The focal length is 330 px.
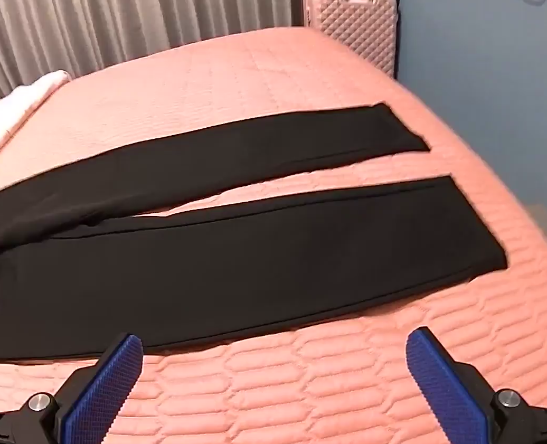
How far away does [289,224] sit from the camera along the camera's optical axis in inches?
14.97

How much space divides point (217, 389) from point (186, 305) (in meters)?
0.094

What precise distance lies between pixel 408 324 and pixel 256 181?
276mm

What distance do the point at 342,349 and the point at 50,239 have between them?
42.7 centimetres

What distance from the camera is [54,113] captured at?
842 mm

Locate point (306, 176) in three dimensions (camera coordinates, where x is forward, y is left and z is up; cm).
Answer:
(45.0, -4.6, 6.4)

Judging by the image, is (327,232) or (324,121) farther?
(324,121)

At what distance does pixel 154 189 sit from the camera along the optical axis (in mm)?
447

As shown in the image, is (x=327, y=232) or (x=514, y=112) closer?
(x=327, y=232)

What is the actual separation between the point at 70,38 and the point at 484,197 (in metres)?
2.071

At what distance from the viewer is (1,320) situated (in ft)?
0.987

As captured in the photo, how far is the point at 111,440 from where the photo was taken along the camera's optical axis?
215mm

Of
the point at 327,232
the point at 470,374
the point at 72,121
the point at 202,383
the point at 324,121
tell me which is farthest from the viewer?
the point at 72,121

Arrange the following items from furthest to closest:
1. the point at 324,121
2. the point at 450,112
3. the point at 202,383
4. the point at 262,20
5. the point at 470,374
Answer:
the point at 262,20 → the point at 450,112 → the point at 324,121 → the point at 202,383 → the point at 470,374

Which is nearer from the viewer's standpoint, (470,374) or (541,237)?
(470,374)

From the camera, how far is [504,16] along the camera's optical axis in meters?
0.702

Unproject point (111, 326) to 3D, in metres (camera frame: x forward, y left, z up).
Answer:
(0.297, 0.170, -0.108)

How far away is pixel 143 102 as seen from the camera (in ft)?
2.416

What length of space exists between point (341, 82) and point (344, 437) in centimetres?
71.2

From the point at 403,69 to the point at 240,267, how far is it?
159.9 centimetres

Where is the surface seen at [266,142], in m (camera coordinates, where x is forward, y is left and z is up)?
(0.511, 0.011, 0.127)

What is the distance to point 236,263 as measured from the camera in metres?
0.346

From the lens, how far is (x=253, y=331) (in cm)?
28.6
